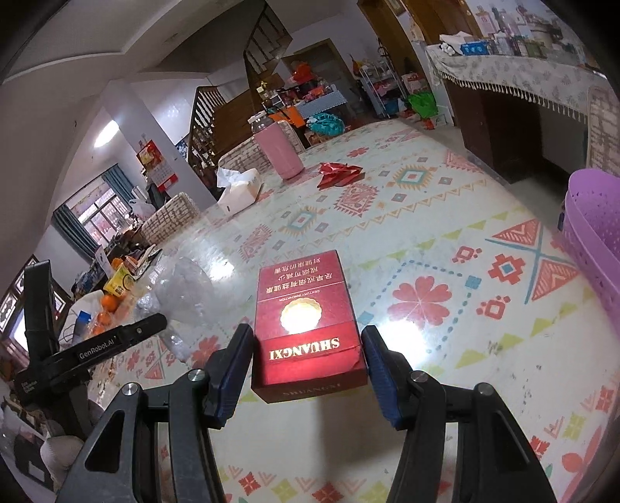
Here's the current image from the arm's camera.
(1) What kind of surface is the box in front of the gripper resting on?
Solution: A table with a colourful patterned cover
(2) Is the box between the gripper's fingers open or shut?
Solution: Shut
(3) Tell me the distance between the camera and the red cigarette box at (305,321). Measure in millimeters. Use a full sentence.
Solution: The range from the camera to the red cigarette box at (305,321) is 117 mm.
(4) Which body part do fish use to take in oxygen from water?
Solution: Fish use their gills to take in oxygen from water.
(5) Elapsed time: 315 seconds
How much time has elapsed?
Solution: 315 seconds have elapsed.
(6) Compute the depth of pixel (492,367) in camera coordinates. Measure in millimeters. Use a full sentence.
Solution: The z-distance from the camera to pixel (492,367) is 109 mm.
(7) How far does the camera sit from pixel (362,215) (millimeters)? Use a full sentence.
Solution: In this image, the depth of pixel (362,215) is roughly 299 mm.
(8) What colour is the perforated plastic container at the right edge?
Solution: It is purple.
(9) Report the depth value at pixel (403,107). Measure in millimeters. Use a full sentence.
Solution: The picture puts pixel (403,107) at a depth of 2829 mm.
